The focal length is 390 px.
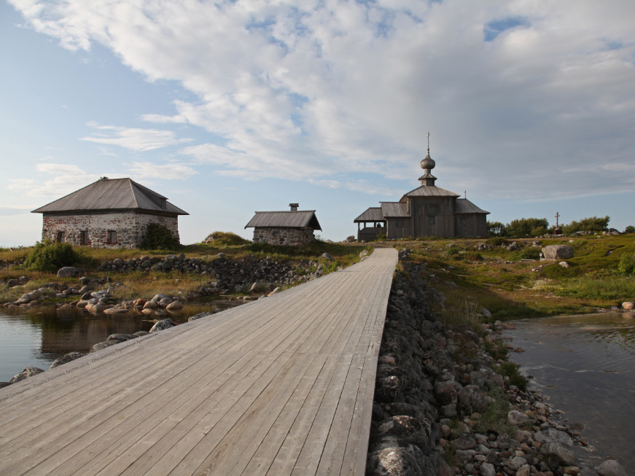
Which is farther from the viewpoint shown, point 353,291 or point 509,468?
point 353,291

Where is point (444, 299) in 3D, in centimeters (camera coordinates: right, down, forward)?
(536, 259, 1605)

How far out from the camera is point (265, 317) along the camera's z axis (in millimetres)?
7481

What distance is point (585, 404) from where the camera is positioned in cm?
726

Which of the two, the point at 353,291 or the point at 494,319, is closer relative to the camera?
the point at 353,291

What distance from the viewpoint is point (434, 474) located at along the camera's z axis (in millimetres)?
3596

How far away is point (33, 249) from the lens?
25.2 m

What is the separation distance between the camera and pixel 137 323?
1376 cm

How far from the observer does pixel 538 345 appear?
11241mm

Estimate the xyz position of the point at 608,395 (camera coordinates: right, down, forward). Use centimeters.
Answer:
(594, 322, 764)

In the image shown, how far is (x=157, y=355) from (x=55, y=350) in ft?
23.6

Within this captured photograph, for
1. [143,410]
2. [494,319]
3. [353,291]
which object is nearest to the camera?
[143,410]

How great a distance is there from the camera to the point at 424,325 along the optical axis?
10510 millimetres

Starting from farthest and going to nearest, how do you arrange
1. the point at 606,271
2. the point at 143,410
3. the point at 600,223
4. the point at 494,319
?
1. the point at 600,223
2. the point at 606,271
3. the point at 494,319
4. the point at 143,410

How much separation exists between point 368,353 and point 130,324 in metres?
11.2

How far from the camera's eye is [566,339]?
11.7m

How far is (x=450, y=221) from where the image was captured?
1450 inches

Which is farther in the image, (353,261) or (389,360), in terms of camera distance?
(353,261)

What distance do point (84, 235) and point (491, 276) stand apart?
27.5 m

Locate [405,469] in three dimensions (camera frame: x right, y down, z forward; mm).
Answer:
(669, 1752, 2890)

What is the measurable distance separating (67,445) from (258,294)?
17309 millimetres

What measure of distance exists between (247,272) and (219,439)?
20903mm

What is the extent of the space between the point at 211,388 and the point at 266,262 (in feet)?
67.9
